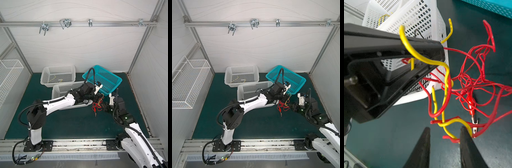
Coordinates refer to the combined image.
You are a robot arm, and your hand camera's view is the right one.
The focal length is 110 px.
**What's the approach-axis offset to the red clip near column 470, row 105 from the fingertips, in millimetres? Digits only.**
126

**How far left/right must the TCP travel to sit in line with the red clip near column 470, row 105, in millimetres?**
right by 57

